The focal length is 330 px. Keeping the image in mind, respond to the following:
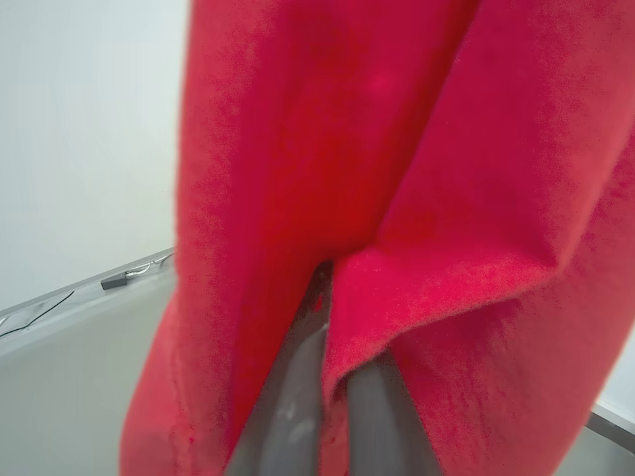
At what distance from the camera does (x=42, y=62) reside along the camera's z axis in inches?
25.94

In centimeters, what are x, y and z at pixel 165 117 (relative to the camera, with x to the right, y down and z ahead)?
(-36.3, -28.7, 82.7)

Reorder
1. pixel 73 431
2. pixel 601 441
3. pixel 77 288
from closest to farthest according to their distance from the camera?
pixel 601 441 → pixel 73 431 → pixel 77 288

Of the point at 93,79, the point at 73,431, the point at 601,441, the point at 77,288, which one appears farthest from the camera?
the point at 77,288

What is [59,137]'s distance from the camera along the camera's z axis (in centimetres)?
71.8

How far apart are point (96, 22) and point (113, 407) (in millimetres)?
753

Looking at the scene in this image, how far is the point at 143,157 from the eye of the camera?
0.83m

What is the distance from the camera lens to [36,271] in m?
0.77

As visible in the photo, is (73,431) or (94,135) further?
(94,135)

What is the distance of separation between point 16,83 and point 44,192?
0.21 meters

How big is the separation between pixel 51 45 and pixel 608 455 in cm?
126.6

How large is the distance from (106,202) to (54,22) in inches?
14.21

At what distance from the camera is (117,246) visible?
2.843 ft

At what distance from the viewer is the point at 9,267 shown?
2.414ft

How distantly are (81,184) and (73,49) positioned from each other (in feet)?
0.89

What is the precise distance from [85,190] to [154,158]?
165 mm

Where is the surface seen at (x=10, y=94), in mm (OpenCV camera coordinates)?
(-573, -267, 645)

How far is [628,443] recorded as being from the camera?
18.15 inches

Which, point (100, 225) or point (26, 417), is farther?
point (100, 225)

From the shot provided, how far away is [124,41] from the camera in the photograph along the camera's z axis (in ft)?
2.38

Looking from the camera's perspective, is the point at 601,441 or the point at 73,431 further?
the point at 73,431

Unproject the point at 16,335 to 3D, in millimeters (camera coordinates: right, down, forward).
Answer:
(-707, 229, 777)

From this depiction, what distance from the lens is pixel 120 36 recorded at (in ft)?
2.35
